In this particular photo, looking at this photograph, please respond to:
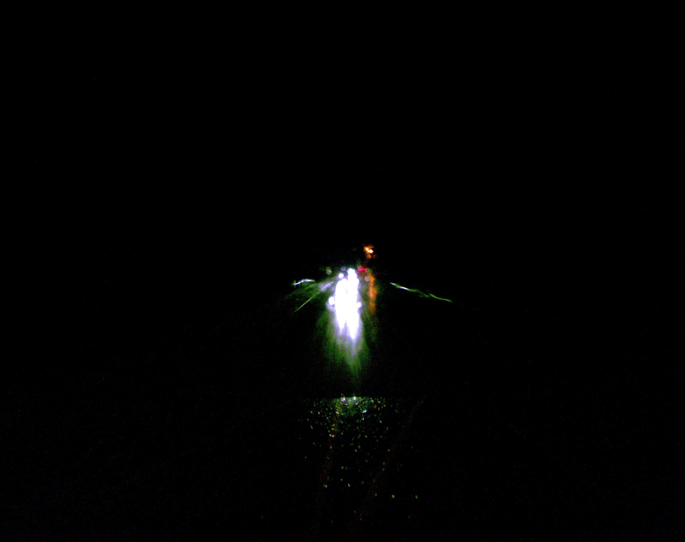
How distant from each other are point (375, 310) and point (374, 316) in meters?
1.27

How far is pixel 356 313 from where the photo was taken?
9.42m

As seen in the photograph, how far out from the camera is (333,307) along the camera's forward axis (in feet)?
37.0

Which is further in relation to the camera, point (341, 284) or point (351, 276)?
point (351, 276)

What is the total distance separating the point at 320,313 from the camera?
9725 millimetres

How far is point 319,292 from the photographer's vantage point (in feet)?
59.5

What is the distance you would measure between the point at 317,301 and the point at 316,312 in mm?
3267

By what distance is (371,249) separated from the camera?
68.2m

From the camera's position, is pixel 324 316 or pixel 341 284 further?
pixel 341 284

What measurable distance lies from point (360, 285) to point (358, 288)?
3.67m

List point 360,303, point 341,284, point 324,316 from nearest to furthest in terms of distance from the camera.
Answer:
point 324,316 → point 360,303 → point 341,284

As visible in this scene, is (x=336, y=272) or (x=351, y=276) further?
(x=336, y=272)

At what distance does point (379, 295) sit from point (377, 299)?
8.26 feet

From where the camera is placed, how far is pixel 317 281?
3423cm

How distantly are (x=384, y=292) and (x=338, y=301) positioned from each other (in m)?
5.02

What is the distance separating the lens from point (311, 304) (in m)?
12.3

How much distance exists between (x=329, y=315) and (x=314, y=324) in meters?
1.64

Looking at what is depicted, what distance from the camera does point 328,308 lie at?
10.7 metres

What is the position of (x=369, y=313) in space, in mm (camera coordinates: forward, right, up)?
(9309, 981, -1543)

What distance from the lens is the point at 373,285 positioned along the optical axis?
24325 mm

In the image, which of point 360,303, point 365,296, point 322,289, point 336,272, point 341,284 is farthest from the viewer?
point 336,272

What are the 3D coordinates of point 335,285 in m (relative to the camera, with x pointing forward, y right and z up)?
(26.56, -0.94, -1.26)

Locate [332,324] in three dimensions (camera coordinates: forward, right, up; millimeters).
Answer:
(7684, -354, -1622)
